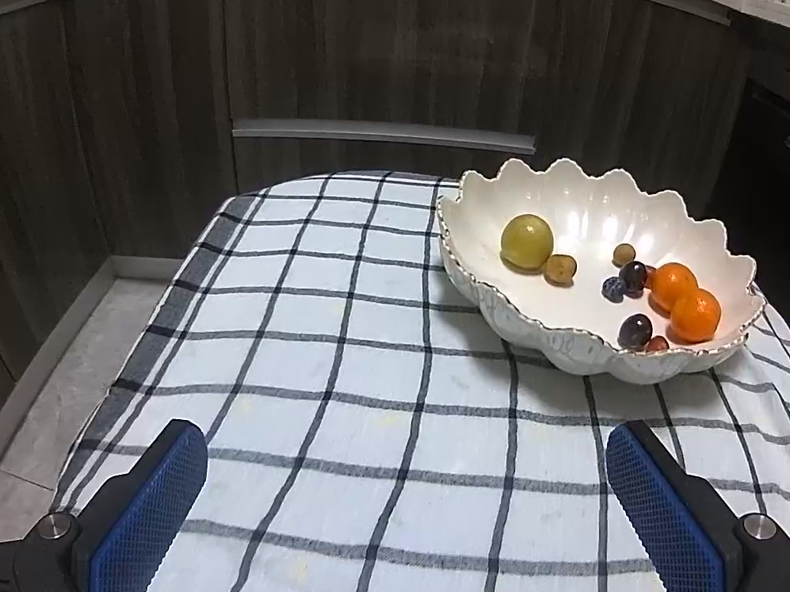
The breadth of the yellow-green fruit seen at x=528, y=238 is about 2 in.
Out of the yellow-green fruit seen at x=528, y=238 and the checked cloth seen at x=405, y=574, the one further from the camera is the yellow-green fruit.
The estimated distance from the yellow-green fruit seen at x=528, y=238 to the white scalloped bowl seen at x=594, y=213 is 5 in.
